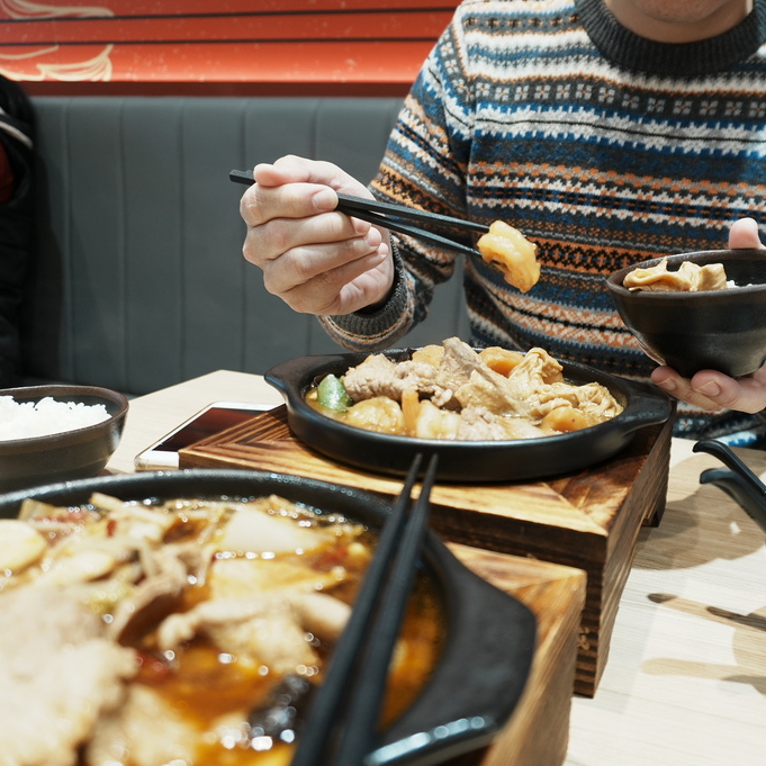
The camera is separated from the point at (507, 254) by 69.4 centimetres.
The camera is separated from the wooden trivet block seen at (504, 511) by 46.0 centimetres.
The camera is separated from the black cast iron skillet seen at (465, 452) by 47.6 centimetres.
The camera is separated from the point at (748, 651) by 49.9 centimetres.
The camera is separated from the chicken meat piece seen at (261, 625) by 33.3 centimetres.
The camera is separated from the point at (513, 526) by 45.9 centimetres.
